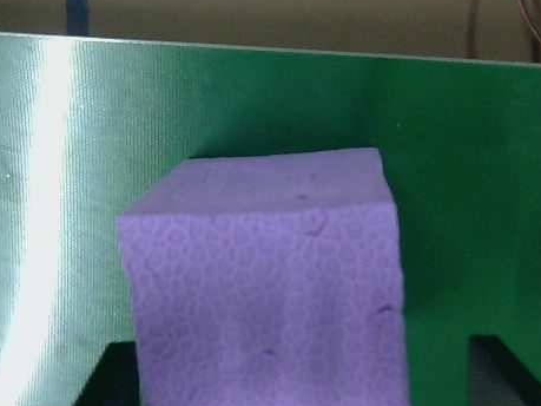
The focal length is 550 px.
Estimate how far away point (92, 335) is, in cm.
18.2
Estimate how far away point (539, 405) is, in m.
0.111
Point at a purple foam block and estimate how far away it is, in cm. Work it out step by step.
Position in the image: (262, 260)
Edges: (133, 310), (402, 291)
Size in pixels = sqrt((402 - 133)^2 + (310 - 291)^2) = 270 px
Actual size: about 6.0 cm
Distance = focal length * actual size / size in pixels = 550 * 6.0 / 270 = 12.2 cm
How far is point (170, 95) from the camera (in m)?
0.164
